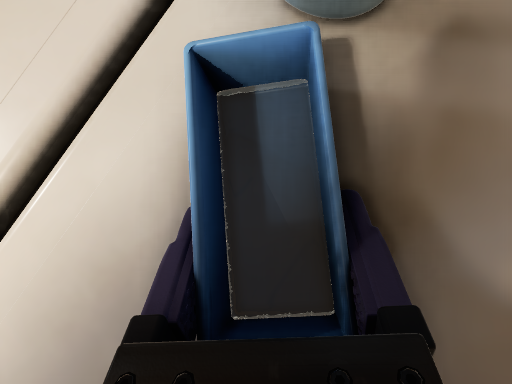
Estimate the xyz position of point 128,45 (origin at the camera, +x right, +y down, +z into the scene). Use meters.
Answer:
(-0.080, -0.092, 0.186)

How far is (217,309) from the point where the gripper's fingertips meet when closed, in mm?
45

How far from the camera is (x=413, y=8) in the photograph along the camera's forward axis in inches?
5.83

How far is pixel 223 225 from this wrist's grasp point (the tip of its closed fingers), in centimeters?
2.3

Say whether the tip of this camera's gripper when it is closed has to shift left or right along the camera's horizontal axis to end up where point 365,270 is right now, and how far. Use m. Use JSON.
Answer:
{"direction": "right", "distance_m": 0.026}

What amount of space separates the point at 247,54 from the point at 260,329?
0.353 feet

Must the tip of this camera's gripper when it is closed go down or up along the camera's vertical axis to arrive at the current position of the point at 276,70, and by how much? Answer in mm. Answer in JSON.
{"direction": "up", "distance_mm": 62}

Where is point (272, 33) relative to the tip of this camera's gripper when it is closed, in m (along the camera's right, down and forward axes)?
(-0.001, -0.066, -0.022)

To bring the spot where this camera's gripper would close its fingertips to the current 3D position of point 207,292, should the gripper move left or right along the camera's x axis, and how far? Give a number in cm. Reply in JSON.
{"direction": "left", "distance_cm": 2.4}

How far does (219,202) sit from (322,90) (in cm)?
6.3

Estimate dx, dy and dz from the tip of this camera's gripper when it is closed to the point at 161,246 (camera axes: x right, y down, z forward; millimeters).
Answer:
(-55, 19, 20)

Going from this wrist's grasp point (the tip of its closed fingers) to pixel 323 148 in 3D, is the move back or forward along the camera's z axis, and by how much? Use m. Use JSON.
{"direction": "back", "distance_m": 0.024}

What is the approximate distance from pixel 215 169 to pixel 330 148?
0.053m

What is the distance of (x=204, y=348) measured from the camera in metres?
0.066

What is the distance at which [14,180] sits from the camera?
175 millimetres

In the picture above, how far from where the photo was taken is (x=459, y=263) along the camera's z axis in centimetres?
12.9

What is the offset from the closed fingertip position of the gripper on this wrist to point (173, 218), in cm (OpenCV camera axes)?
(-4.9, 0.5, 2.1)

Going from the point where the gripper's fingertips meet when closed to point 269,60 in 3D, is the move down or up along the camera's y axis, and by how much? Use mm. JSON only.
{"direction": "up", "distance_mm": 63}

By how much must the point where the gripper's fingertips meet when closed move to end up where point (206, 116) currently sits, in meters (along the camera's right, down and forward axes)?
(-0.028, -0.040, -0.006)

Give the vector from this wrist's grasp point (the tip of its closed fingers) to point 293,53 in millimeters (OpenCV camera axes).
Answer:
(8, -65, -9)
